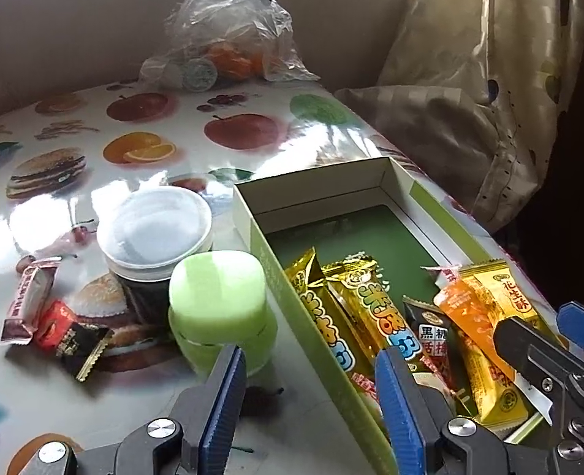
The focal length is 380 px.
- Report the depth value at the fruit-picture cloth at pixel (78, 137). Give it in mm. Leave out the unit.
= 381
- How far is the fruit-picture cloth at pixel (78, 137) located from the light green plastic jar at pixel (222, 315), in mm? Leave out the unit.
= 345
- What is the distance between the point at (263, 407) and the point at (430, 448), measured point to point, in mm? Leave out the unit.
= 148
- Is the white lid at pixel (154, 235) less than 110 mm from the camera? True or false?
= false
- I want to know how far the light green plastic jar at pixel (222, 315) is from the camera. Give it in mm. Leave out the unit.
= 165
- From this vantage point, how far off is the point at (483, 277), in mm? Leave out the unit.
= 229
- Between the point at (432, 4) and the white lid at pixel (154, 235), what's the distance, in mm? Leave out the unit.
= 697
- Depth estimate for the point at (432, 4), please. Give it in mm. Leave out the unit.
= 599
